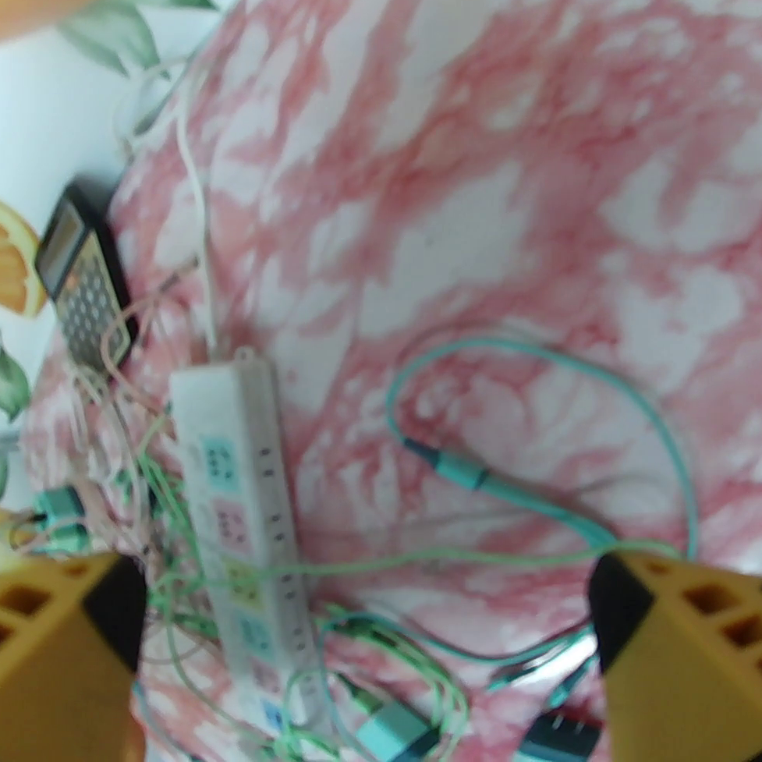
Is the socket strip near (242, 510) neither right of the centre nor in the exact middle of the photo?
yes
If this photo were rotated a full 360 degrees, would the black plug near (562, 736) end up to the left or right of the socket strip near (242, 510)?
right
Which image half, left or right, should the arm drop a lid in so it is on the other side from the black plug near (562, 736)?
left
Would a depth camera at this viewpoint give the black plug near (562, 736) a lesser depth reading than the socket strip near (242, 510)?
yes
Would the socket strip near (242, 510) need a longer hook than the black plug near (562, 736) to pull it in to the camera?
yes
